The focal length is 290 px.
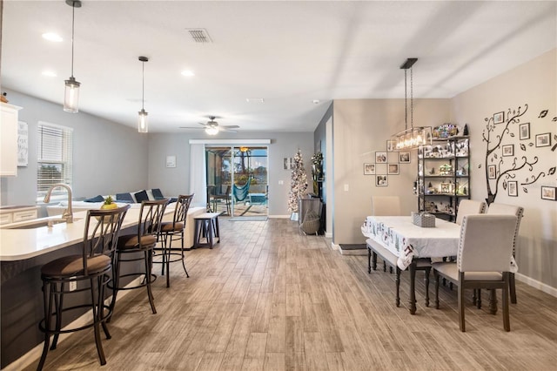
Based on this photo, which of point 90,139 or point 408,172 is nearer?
point 408,172

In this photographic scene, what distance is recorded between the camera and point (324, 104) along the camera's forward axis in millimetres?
5730

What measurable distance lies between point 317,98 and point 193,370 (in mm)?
4510

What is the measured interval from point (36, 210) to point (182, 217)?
8.81 ft

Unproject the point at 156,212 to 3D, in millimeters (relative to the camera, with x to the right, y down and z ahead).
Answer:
(-1369, 307, 3273)

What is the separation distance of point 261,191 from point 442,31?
703 centimetres

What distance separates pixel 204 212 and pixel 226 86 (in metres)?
2.62

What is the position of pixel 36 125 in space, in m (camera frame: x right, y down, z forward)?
(-4.30, -1.06, 5.21)

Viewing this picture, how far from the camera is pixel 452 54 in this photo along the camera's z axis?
137 inches

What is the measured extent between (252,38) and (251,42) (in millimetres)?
82

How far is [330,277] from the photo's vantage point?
384 centimetres

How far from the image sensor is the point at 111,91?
4824mm

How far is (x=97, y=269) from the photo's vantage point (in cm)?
210

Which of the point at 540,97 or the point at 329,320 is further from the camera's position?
the point at 540,97

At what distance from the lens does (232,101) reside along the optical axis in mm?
5480

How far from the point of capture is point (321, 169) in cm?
712

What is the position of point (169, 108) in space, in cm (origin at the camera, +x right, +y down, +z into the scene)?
(-224, -158, 600)

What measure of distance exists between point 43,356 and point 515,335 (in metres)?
3.59

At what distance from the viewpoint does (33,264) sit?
2.13m

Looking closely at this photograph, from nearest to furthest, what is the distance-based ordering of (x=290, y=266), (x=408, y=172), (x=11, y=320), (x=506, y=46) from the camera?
1. (x=11, y=320)
2. (x=506, y=46)
3. (x=290, y=266)
4. (x=408, y=172)

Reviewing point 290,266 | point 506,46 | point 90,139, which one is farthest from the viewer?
point 90,139

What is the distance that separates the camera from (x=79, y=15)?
265cm

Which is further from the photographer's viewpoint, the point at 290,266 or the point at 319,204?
the point at 319,204
